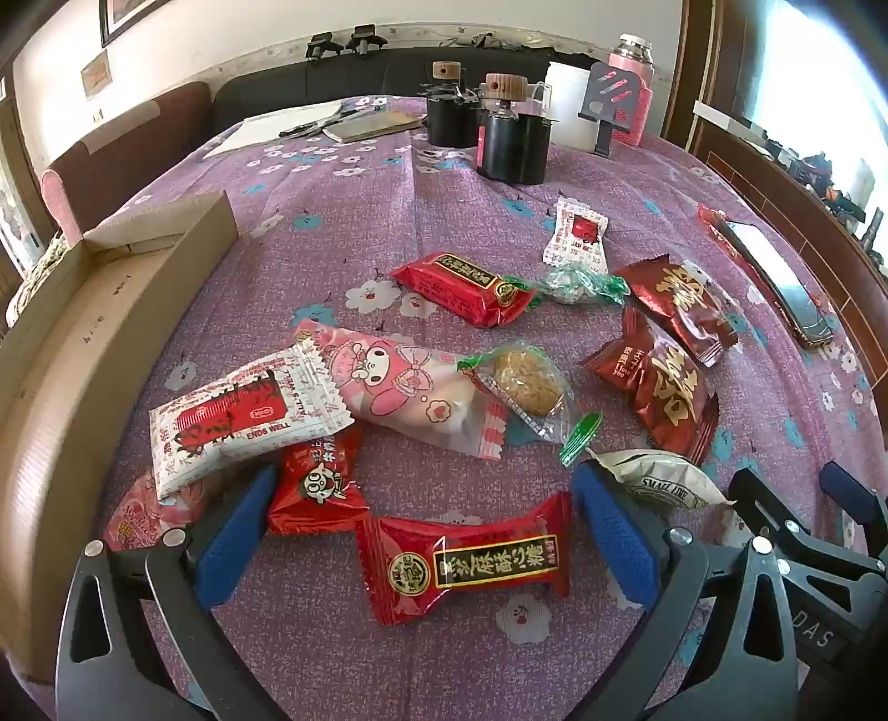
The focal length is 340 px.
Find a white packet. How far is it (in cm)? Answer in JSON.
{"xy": [655, 480], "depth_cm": 9.1}
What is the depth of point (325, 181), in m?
0.25
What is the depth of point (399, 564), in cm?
8.6
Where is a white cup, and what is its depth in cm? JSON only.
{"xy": [572, 106], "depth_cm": 26.9}
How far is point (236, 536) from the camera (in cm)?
7.3
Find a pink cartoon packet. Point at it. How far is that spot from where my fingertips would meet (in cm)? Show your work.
Where the fingertips would meet: pixel (427, 453), depth ~ 13.1 cm
Pink cartoon packet: pixel (400, 389), depth ~ 11.4 cm
Forward = object depth - fingertip depth = 11.4 - 13.1 = -1.7 cm
Right of the fingertips ~ -0.9 cm
Down from the fingertips ~ -2.7 cm
Total distance = sqrt(forward**2 + right**2 + down**2) = sqrt((-1.7)**2 + (-0.9)**2 + (-2.7)**2) = 3.3 cm
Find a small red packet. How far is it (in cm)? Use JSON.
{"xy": [314, 488], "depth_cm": 9.5}
